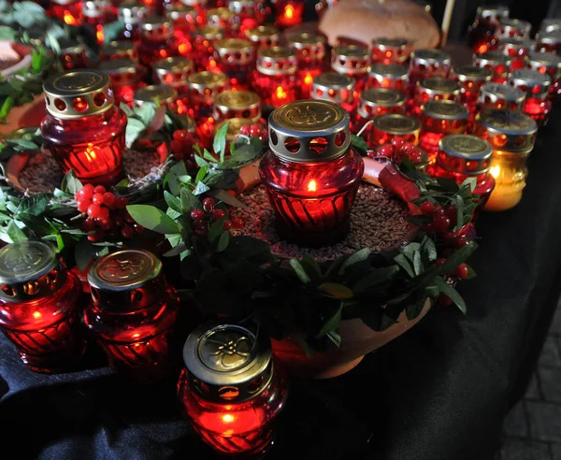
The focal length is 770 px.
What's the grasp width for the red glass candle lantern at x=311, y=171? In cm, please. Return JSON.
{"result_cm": 8.5}
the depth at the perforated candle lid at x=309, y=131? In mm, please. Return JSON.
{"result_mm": 605}
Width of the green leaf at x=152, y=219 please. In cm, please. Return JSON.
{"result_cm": 1.8}
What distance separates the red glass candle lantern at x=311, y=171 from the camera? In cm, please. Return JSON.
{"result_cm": 63.6}
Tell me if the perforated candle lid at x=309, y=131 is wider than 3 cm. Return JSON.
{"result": true}
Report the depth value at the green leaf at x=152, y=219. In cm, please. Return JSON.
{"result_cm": 63.9}
